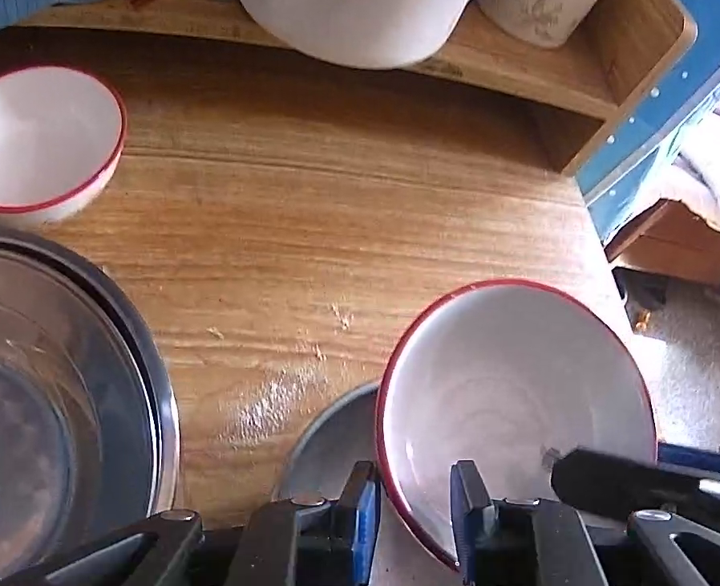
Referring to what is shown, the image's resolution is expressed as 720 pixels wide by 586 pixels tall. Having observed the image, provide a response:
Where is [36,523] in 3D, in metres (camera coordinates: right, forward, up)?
(-0.117, 0.179, -0.078)

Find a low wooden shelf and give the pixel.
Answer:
(645, 20)

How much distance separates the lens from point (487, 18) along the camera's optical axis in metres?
0.329

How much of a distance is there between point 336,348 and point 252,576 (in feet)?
0.629

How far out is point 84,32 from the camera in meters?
0.316

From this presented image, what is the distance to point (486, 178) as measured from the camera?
0.358 metres

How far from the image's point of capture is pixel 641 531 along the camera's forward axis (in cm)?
8.5

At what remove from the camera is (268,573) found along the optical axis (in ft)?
0.247

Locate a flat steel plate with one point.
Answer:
[324, 453]

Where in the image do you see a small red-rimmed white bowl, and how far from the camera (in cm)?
(35, 140), 24.4 cm

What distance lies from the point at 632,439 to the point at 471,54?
225mm

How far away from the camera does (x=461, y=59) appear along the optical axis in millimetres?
299

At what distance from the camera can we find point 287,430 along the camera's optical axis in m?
0.239

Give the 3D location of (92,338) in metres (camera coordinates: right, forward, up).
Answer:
(-0.098, 0.204, -0.015)

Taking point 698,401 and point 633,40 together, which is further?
point 698,401

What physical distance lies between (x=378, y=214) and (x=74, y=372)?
6.85 inches

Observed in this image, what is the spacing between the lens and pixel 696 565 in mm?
75

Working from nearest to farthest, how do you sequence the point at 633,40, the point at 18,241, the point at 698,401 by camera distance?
the point at 18,241
the point at 633,40
the point at 698,401

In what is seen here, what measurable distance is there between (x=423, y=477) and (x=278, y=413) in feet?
0.343

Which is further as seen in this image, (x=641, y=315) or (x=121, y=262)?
(x=641, y=315)
